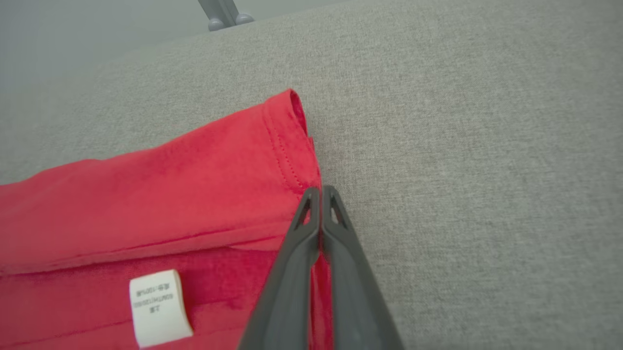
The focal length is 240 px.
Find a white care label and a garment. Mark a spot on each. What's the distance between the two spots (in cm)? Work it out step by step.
White care label: pixel (156, 300), depth: about 10.4 cm
Garment: pixel (180, 205), depth: about 12.2 cm
Offset in the image plane: about 4.0 cm
Depth offset = 12.2 - 10.4 = 1.8 cm
Total distance = sqrt(offset in the image plane^2 + depth offset^2) = sqrt(4.0^2 + 1.8^2) = 4.4 cm
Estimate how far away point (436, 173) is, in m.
0.13
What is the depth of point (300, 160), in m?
0.11
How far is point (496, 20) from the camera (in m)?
0.18
